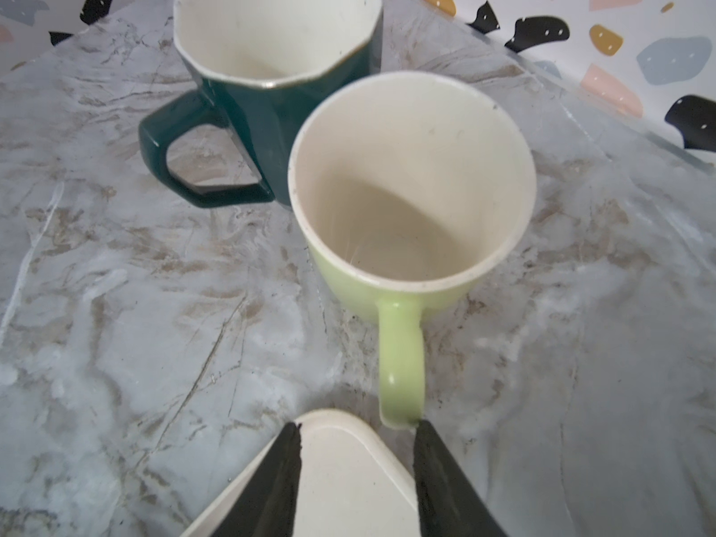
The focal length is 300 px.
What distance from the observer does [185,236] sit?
0.214 metres

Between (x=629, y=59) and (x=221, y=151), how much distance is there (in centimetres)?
33.1

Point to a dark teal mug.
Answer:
(269, 70)

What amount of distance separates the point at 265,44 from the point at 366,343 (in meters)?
0.163

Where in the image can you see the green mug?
(409, 186)

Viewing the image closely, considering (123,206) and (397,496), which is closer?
(397,496)

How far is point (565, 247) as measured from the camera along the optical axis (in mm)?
201

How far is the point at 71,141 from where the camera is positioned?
0.818 ft

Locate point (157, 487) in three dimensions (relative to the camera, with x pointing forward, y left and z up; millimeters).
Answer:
(162, 107, -110)

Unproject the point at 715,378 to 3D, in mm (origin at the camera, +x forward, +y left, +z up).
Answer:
(171, -201, -58)

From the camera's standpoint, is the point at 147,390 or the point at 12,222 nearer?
the point at 147,390

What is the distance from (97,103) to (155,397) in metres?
0.249

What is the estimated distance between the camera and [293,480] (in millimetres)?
84

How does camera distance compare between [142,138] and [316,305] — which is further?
[316,305]

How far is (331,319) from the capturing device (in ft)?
0.623

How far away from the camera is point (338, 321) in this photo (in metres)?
0.189

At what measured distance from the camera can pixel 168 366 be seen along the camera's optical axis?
184 mm

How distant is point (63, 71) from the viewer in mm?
279

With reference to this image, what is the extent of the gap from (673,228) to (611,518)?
0.568ft
